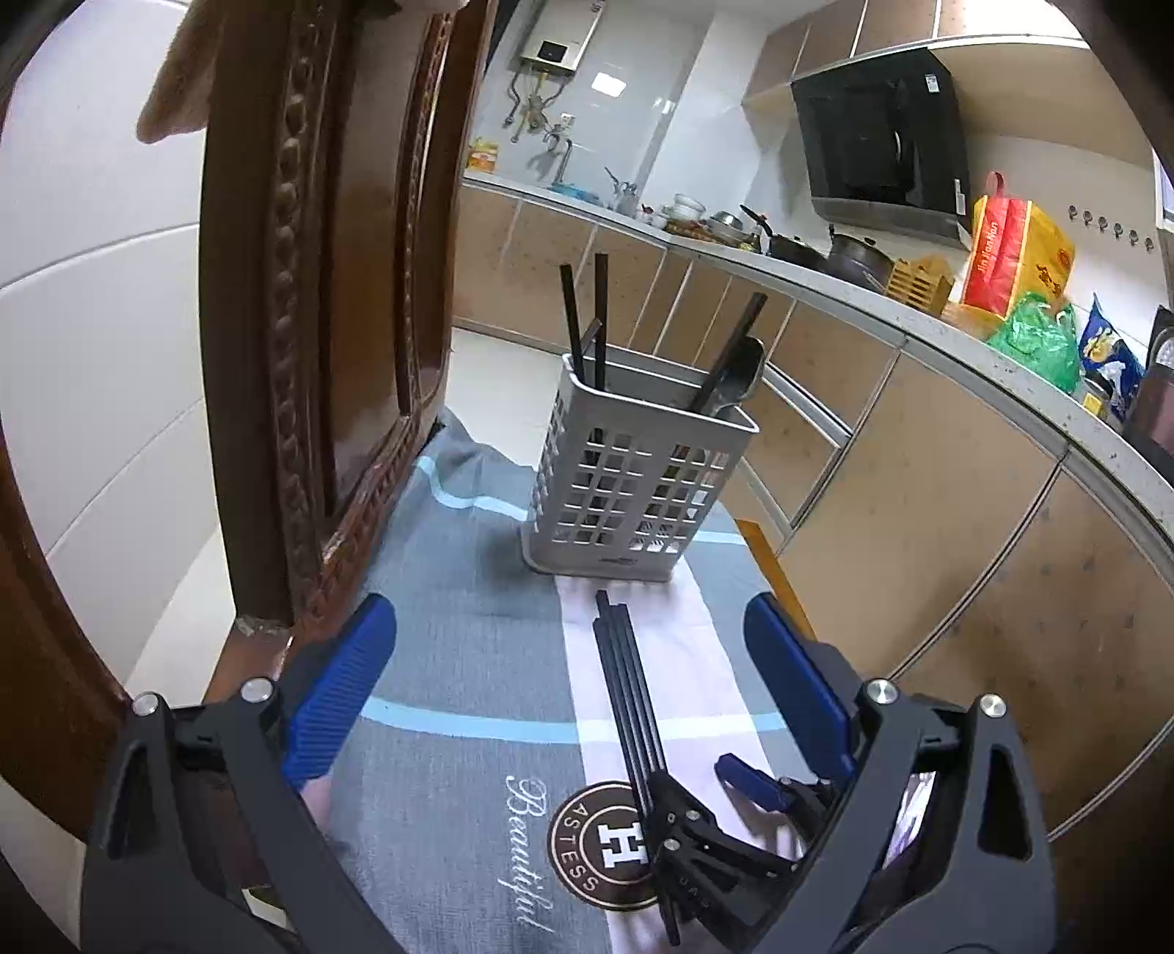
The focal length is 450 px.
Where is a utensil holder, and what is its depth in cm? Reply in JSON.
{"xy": [633, 472], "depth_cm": 31.4}
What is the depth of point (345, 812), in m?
0.15
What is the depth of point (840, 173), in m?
1.26
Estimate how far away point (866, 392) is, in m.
0.73
